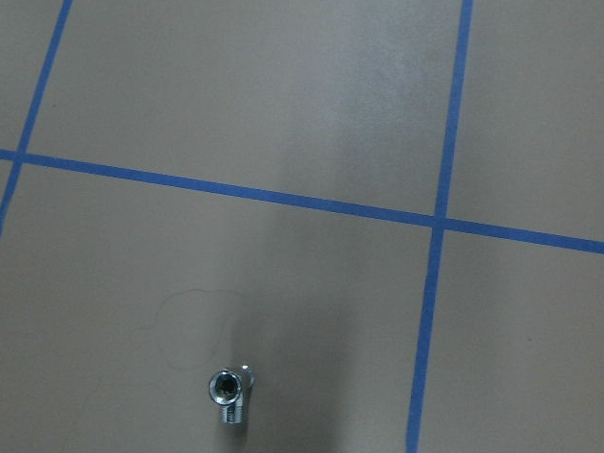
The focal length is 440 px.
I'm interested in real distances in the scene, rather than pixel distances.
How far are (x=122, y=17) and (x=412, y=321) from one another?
40.9 cm

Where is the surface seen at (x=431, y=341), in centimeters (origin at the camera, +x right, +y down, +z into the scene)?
(10.7, 9.5, 36.6)

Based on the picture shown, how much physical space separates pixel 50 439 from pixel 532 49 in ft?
1.805

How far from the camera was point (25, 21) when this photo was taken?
0.460 m

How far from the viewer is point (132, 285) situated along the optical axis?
0.399 meters

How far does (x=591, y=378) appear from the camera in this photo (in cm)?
34.9

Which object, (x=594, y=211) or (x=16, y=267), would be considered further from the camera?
(x=16, y=267)

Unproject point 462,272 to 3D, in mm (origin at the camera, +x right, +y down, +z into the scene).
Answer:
(135, 38, 373)

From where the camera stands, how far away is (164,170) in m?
0.416

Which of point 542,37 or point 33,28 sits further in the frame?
point 33,28

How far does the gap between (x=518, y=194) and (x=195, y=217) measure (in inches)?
11.21

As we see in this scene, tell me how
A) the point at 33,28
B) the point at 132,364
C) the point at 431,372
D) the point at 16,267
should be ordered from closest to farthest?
1. the point at 431,372
2. the point at 132,364
3. the point at 16,267
4. the point at 33,28

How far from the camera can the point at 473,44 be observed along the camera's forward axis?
409 mm

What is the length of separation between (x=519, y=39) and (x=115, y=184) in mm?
398

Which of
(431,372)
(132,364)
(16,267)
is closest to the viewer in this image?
(431,372)

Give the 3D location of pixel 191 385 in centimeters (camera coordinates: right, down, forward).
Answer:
(-9.4, 13.6, 37.8)

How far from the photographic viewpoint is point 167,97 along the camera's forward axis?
1.408ft

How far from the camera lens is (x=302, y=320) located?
1.243 feet

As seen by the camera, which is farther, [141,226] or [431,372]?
[141,226]

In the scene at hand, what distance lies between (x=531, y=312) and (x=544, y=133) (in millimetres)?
156

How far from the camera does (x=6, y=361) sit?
39.7 centimetres

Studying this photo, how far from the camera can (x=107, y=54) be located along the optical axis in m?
0.444

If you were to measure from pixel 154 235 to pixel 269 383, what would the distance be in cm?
16.7
